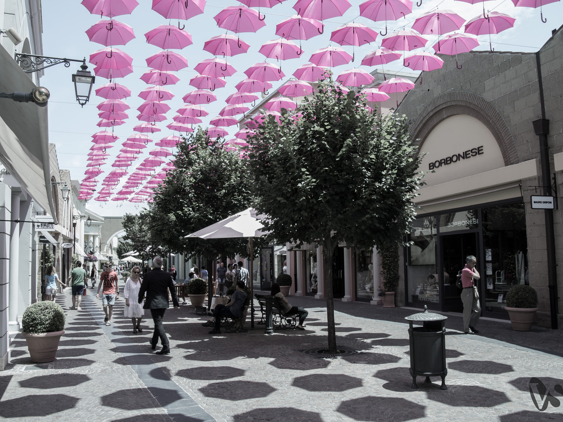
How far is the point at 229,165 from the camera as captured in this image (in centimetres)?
1725

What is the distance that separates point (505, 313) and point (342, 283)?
36.7ft

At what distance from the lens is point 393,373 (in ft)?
24.3

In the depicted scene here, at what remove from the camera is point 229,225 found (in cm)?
1194

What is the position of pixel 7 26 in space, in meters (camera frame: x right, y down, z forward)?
(-4.77, -3.21, 8.33)

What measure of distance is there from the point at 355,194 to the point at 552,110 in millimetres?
6385

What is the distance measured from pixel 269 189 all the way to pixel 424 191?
29.6ft

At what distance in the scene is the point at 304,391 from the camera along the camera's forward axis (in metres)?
6.48

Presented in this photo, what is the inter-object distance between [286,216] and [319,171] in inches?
44.0

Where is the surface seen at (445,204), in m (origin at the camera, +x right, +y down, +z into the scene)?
(5.29, -0.20, 15.82)

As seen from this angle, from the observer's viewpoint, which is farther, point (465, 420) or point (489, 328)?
point (489, 328)

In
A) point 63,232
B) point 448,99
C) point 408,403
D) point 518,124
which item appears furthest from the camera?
point 63,232

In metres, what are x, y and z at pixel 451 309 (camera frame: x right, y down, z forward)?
(5.47, 3.17, 15.84)

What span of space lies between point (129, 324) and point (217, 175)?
5831 millimetres

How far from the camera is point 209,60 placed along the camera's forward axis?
1205cm

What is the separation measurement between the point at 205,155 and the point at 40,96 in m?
13.3

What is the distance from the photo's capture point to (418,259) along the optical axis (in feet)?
56.8

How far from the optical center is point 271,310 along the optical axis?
11.6 m

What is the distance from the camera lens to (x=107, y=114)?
14.5 meters

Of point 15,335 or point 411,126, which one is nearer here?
point 15,335

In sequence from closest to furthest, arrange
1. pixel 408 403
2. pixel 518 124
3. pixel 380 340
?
1. pixel 408 403
2. pixel 380 340
3. pixel 518 124

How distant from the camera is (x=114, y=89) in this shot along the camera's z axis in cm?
1349

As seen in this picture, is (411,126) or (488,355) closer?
(488,355)
